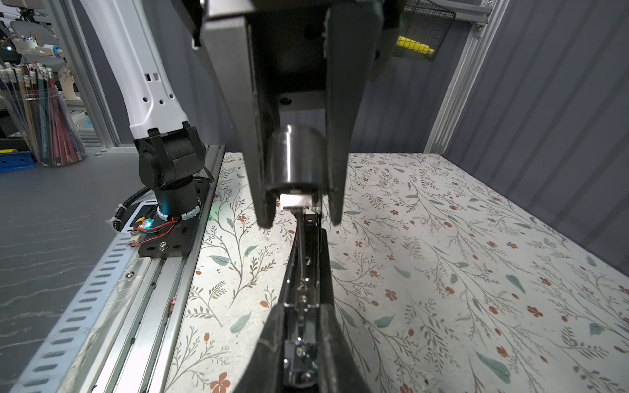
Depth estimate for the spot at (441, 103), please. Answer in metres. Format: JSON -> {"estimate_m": 0.735}
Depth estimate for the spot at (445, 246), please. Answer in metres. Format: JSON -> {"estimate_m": 0.399}
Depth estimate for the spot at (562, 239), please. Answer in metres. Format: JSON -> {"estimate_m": 0.442}
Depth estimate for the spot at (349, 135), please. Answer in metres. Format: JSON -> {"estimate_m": 0.086}
